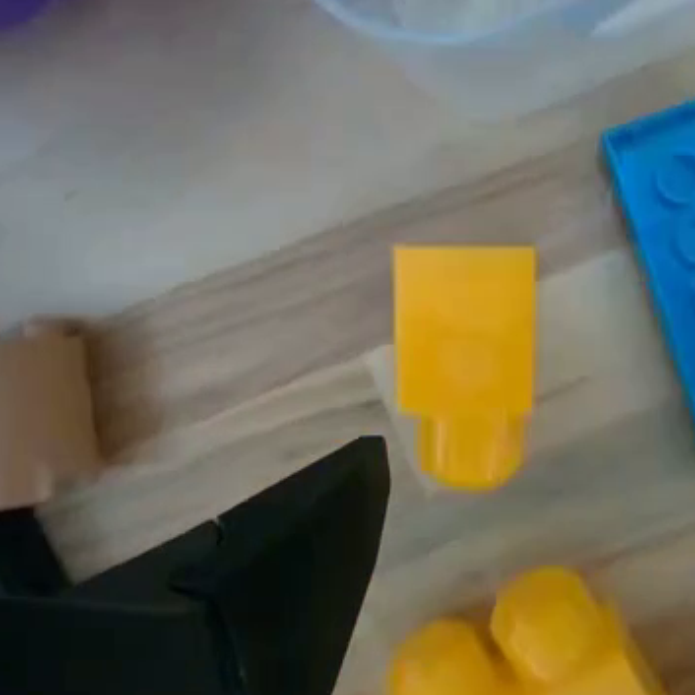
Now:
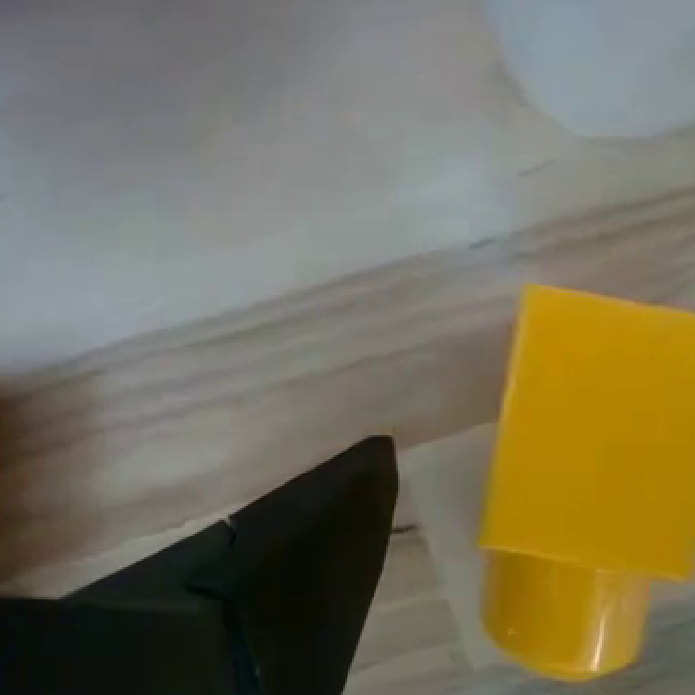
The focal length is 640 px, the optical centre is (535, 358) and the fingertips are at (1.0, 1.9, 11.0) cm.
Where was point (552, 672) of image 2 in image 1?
[466, 485]
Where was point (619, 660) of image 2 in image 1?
[506, 470]
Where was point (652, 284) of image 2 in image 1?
[531, 224]
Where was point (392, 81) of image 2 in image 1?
[336, 93]
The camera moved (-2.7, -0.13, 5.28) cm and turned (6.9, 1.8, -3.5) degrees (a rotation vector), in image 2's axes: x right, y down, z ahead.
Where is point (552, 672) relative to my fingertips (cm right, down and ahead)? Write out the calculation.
In image 1: (466, 485)
Lens distortion: small
Without the rotation = (466, 485) rotated by (-6.9, -1.8, 3.5) degrees = (433, 563)
Parallax in x = 433 − 552 = -119 px
Pixels from centre = 433 − 535 = -102 px
Depth = (focal length × move right − pixels from centre × move ahead) ÷ parallax = (640 × (-2.7) − (-102) × 5.28) ÷ (-119) = (-1728 − (-538.56)) ÷ (-119) = -1189.44 ÷ (-119) = 10.0 cm
Right of the camera = (x − centre x) × depth ÷ focal length = (552 − 535) × 10.0 ÷ 640 = 0.3 cm
Down from the camera = (y − centre y) × depth ÷ focal length = (672 − 358) × 10.0 ÷ 640 = 4.9 cm
From the fingertips = (right, down, depth) − fingertips = (0.3, 4.9, 10.0) − (1.0, 1.9, 11.0) = (-0.7, 3.0, -1.0) cm
Would the fingertips close on that exact spot? no
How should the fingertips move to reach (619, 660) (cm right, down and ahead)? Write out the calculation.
In image 1: (506, 470)
Lens distortion: small
Without the rotation = (506, 470) rotated by (-6.9, -1.8, 3.5) degrees = (475, 549)
Parallax in x = 475 − 619 = -144 px
Pixels from centre = 475 − 535 = -60 px
Depth = (focal length × move right − pixels from centre × move ahead) ÷ parallax = (640 × (-2.7) − (-60) × 5.28) ÷ (-144) = (-1728 − (-316.8)) ÷ (-144) = -1411.2 ÷ (-144) = 9.8 cm
Right of the camera = (x − centre x) × depth ÷ focal length = (619 − 535) × 9.8 ÷ 640 = 1.3 cm
Down from the camera = (y − centre y) × depth ÷ focal length = (660 − 358) × 9.8 ÷ 640 = 4.6 cm
From the fingertips = (right, down, depth) − fingertips = (1.3, 4.6, 9.8) − (1.0, 1.9, 11.0) = (0.3, 2.7, -1.2) cm
Would the fingertips close on that exact spot? no
